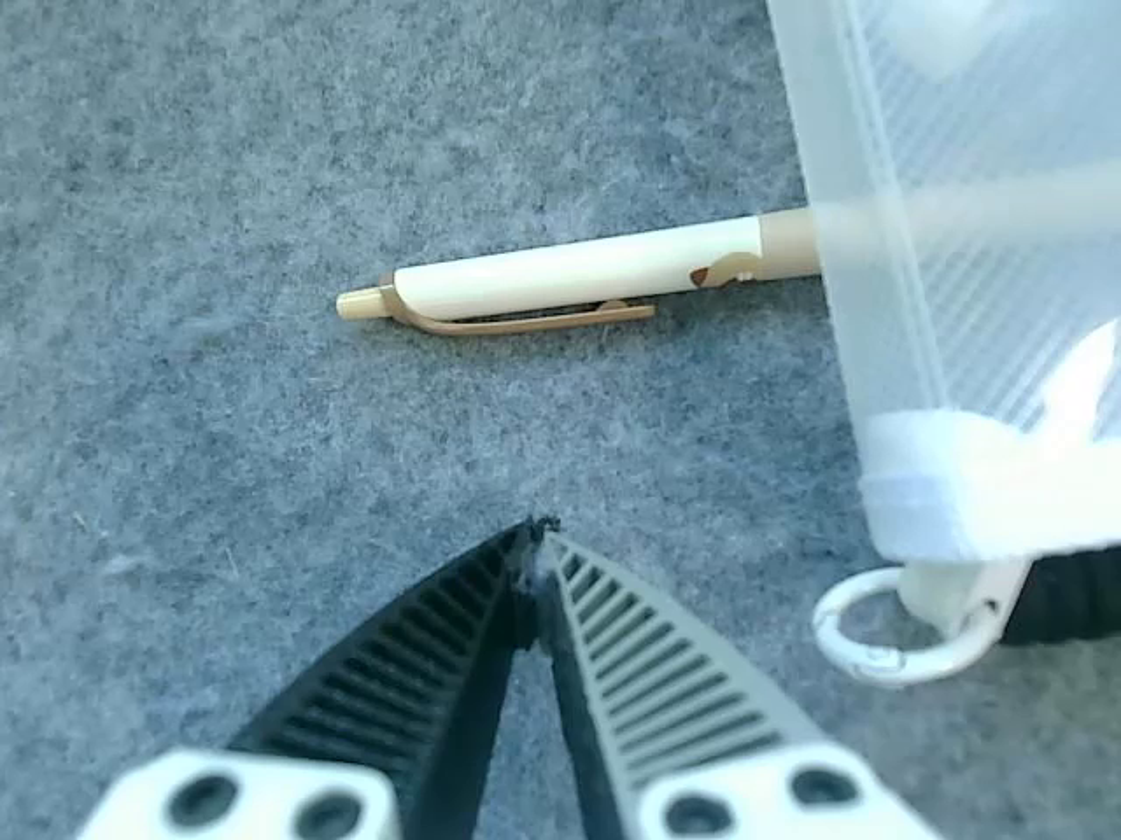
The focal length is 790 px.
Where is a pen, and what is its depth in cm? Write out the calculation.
Position in the image: (561, 279)
Opposite edges: (347, 319), (815, 249)
Size in pixels = sqrt((815 - 347)^2 + (319 - 249)^2) = 473 px
Actual size ≈ 8.3 cm
Depth = focal length * actual size / size in pixels = 790 * 8.3 / 473 = 13.9 cm
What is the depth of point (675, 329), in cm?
13.3
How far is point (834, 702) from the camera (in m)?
0.12
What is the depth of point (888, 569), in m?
0.12
